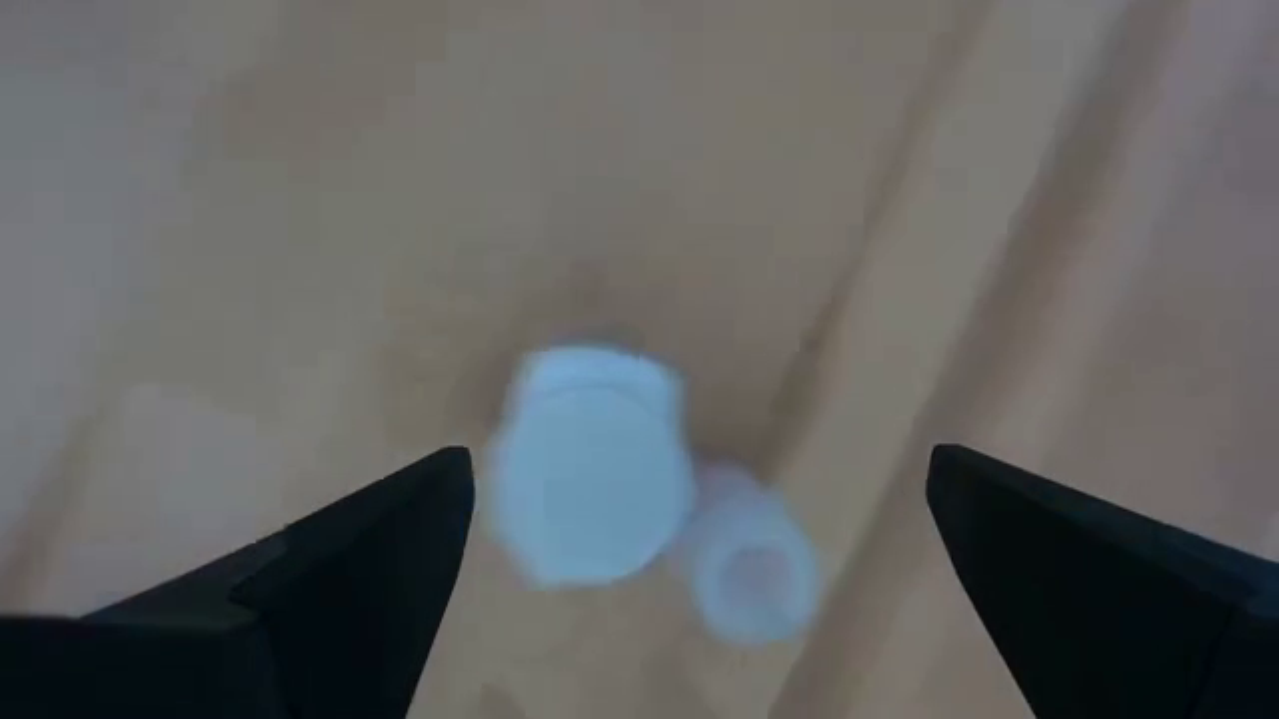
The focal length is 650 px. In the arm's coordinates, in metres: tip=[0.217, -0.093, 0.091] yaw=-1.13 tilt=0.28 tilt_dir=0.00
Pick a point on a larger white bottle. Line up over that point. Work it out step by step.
Larger white bottle: at (586, 490)
Where the gripper would land: (689, 457)
Offset right in the image: about -0.020 m
Offset up in the image: about -0.005 m
Image right, in the arm's axes = (cos(yaw), sin(yaw)) = (cos(-1.13), sin(-1.13)) = (0.427, -0.904)
Image up, in the arm's axes = (-sin(yaw), cos(yaw)) = (0.904, 0.427)
Move = offset right * image right + offset up * image up = -0.020 * (0.427, -0.904) + (-0.005) * (0.904, 0.427) = (-0.013, 0.016) m
New position = tip + move = (0.217, -0.093) + (-0.013, 0.016) = (0.204, -0.077) m
Length of the move = sqrt((-0.013)^2 + 0.016^2) = 0.021 m
Lined up before the move (within 0.02 m)? 0.021 >= 0.02, so no
